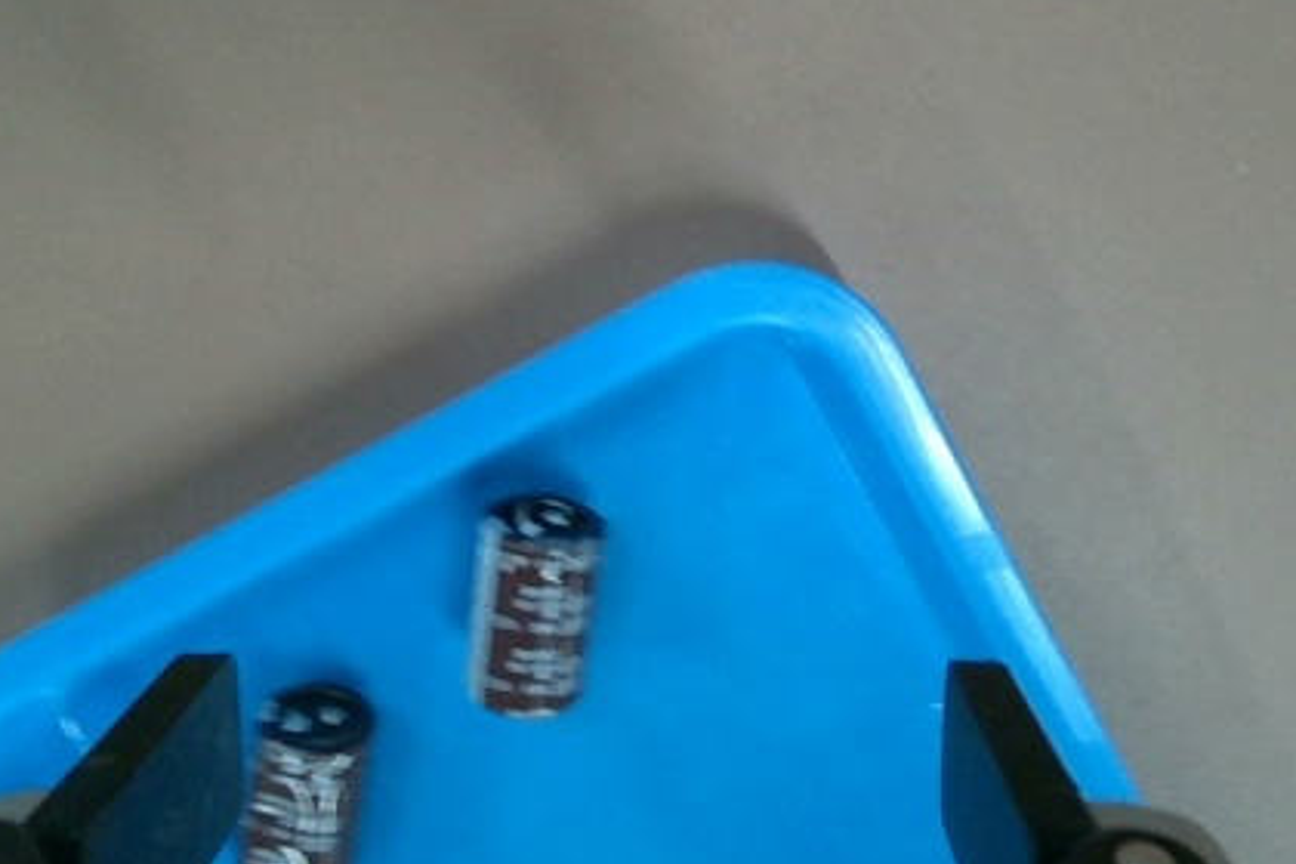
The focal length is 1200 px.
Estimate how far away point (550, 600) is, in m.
0.276
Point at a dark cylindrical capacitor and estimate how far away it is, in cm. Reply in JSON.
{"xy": [544, 538], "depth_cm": 27.6}
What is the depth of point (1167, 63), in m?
0.282
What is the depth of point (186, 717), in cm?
13.5
